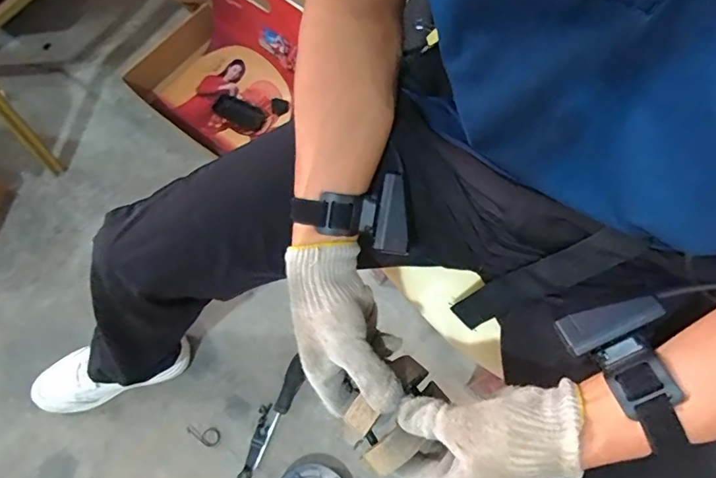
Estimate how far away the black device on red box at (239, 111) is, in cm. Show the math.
Edges: (213, 102), (264, 125)
Actual size ≈ 12.4 cm
Size in the image = √((264 − 213)² + (125 − 102)²) = 56 px
Focal length ≈ 460 px
Distance = focal length × actual size / size in the image = 460 × 12.4 / 56 = 101.9 cm
